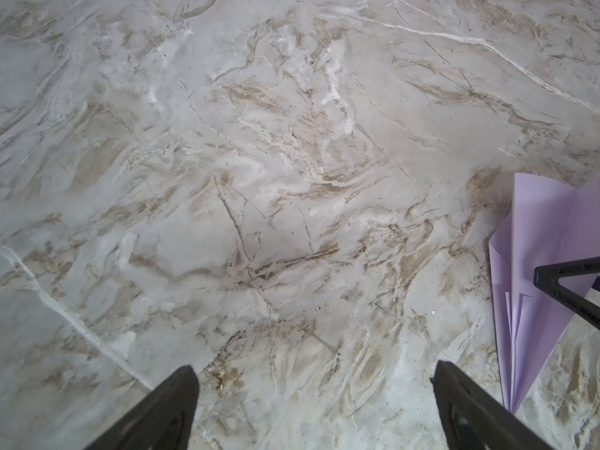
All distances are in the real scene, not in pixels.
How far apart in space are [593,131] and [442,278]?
11.40 inches

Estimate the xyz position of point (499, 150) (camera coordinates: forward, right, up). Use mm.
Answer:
(282, 232, 81)

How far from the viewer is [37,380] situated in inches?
7.67

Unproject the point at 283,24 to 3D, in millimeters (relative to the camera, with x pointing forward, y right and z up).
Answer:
(345, -20, 245)

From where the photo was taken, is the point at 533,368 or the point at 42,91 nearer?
the point at 533,368

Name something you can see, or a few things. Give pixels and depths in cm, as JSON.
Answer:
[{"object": "marble table", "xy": [234, 156], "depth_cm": 26.9}, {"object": "paper plane", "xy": [553, 249], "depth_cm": 21.0}]

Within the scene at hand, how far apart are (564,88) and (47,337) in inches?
24.22

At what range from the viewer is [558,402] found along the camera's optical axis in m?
0.190

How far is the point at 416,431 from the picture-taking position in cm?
18.3

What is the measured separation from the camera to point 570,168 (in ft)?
0.905

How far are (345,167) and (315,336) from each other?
0.525ft

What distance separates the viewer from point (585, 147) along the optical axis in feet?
0.945

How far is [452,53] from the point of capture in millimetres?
338

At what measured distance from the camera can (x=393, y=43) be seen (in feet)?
1.119

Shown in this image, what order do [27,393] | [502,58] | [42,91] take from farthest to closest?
[502,58]
[42,91]
[27,393]

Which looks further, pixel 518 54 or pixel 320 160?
pixel 518 54

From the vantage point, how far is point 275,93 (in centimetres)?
30.2

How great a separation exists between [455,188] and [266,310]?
0.227 m
